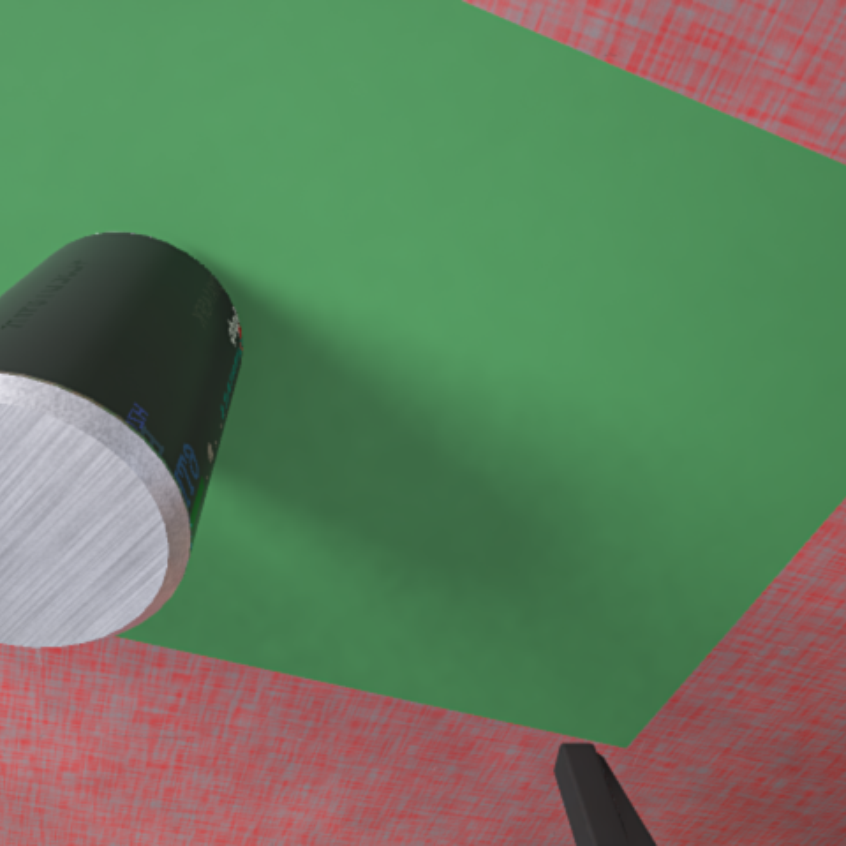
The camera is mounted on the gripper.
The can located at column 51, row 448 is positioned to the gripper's left.
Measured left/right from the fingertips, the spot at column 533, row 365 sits 0.082 m right.
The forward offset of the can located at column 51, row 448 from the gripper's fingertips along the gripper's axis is 0.037 m.
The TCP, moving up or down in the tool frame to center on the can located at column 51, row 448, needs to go 0.041 m up.
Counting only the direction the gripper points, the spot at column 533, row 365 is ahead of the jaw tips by 0.150 m.
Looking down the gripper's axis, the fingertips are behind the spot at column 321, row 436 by 0.150 m.
